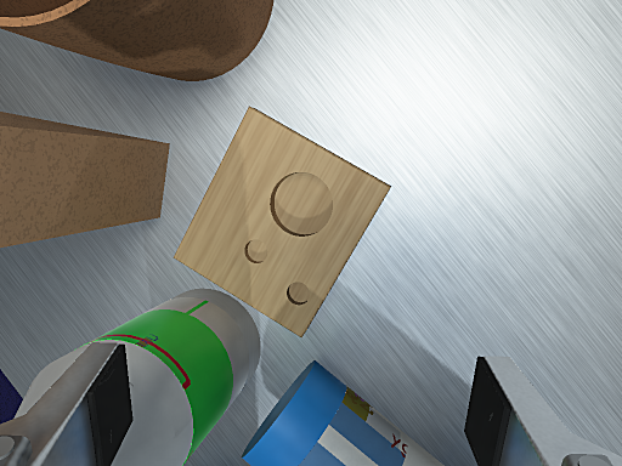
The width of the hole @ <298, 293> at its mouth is 0.9 centimeters.
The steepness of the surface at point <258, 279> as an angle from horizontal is 0 degrees.
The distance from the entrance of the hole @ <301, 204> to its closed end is 0.6 centimeters.
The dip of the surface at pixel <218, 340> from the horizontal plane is 90 degrees.
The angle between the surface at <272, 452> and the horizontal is 5 degrees.
